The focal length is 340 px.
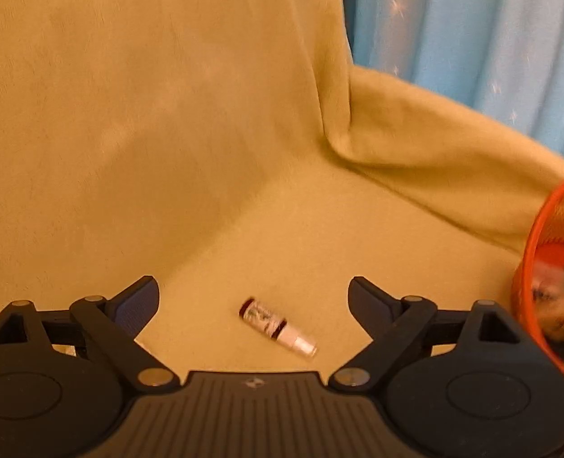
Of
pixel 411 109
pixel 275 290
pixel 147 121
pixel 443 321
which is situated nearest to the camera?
pixel 443 321

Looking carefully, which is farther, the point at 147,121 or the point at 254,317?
the point at 254,317

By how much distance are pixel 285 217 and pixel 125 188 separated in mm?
241

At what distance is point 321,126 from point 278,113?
0.12 meters

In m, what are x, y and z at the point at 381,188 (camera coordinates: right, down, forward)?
(0.159, -0.063, 0.527)

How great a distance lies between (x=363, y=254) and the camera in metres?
0.42

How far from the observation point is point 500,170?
418 mm

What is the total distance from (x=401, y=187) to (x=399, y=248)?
0.427 ft

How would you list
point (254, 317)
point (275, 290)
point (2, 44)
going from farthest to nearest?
point (275, 290) → point (254, 317) → point (2, 44)

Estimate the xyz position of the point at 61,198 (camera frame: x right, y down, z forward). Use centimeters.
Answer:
(-14.3, -1.7, 18.8)

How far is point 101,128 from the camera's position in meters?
0.20

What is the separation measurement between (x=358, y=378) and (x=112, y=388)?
1.95 inches

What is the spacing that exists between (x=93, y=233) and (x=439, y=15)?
0.62 meters

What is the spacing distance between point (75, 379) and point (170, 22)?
238 millimetres

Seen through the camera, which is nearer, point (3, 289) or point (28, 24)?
point (28, 24)

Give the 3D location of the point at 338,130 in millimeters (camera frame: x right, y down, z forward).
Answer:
(90, -154, 517)

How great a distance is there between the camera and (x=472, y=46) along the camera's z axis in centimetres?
46.2

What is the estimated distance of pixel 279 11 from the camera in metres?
0.31

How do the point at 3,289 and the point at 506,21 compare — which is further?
the point at 506,21

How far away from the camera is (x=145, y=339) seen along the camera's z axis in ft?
0.97

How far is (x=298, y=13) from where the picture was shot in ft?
1.11

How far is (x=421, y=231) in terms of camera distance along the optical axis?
0.47 meters

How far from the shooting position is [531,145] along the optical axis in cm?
38.4
